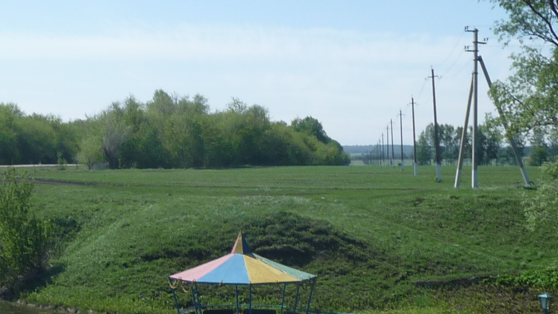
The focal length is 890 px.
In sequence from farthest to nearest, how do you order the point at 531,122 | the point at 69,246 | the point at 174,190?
the point at 174,190 → the point at 69,246 → the point at 531,122

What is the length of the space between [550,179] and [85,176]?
47.1 meters

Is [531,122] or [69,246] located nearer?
[531,122]

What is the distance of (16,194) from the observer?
121 ft

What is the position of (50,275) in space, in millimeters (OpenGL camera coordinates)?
(-9680, -5026, -36604)

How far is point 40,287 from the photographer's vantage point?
3577 centimetres

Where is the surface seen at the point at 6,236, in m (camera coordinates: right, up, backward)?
(-11.39, -3.29, -35.92)

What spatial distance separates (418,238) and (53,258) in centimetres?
1625

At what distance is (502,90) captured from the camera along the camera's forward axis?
3068 cm

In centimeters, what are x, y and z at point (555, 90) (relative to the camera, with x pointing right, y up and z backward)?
(860, 200, -2996)

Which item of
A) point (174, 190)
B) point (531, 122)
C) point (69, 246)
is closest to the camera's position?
point (531, 122)

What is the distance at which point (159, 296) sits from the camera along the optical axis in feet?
109

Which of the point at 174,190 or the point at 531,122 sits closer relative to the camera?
the point at 531,122

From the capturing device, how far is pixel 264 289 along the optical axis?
3376cm

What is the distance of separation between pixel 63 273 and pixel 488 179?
53.0m

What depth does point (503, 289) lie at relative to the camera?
34919 mm

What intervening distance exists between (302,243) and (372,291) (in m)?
4.55

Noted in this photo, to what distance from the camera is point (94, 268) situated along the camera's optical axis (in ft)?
119

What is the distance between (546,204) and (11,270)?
20.8 meters

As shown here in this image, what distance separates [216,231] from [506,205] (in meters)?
16.1

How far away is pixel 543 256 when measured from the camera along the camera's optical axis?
129 ft

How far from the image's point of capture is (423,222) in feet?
145
